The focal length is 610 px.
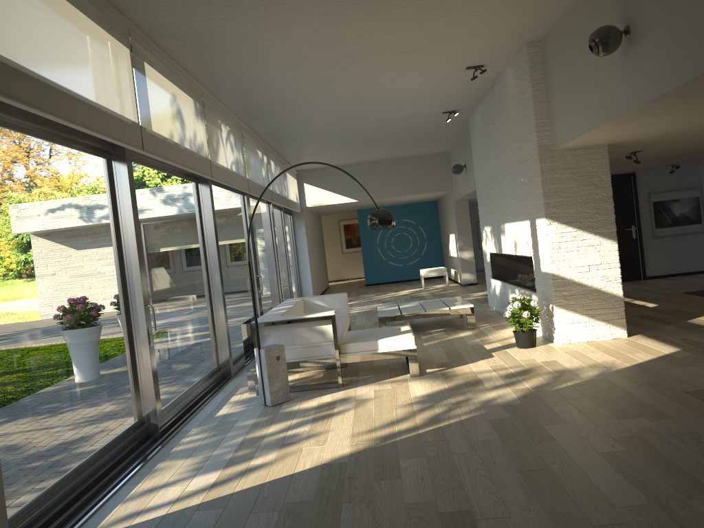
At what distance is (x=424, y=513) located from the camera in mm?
2754

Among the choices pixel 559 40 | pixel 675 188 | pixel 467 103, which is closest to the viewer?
pixel 559 40

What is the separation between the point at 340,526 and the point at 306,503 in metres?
0.34

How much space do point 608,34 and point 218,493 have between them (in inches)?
148

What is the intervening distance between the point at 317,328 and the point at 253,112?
11.5ft

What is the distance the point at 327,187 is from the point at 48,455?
11033 millimetres

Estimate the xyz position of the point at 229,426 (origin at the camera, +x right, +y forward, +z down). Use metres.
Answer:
(-0.91, 4.54, 1.27)

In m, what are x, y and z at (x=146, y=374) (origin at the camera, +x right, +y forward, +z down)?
(-1.50, 4.45, 0.86)

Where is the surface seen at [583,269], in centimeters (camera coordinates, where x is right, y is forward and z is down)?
(232, 612, 14)

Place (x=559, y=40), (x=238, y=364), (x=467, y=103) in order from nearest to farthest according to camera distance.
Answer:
(x=559, y=40), (x=238, y=364), (x=467, y=103)

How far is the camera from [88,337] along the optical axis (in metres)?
3.83

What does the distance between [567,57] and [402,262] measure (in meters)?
12.1

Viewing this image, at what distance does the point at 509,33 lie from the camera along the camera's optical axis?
574 centimetres

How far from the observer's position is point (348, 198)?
1390 cm

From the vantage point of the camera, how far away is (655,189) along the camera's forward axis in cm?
1098

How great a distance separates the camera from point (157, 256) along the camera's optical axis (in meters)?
4.93

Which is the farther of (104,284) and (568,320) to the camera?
(568,320)

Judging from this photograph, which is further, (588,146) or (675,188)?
(675,188)

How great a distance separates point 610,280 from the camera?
612 cm

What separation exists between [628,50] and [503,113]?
3.19 meters

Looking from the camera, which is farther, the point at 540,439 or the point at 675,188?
the point at 675,188

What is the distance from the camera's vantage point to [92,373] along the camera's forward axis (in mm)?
3829

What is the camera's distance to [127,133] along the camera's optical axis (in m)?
4.19
